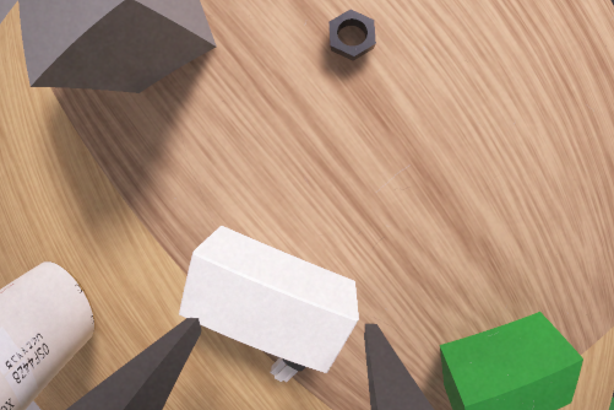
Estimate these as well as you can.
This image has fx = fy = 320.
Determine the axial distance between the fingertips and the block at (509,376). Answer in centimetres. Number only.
2.1
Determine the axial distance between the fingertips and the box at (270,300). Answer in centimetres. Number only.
2.4
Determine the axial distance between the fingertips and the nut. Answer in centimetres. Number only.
5.2
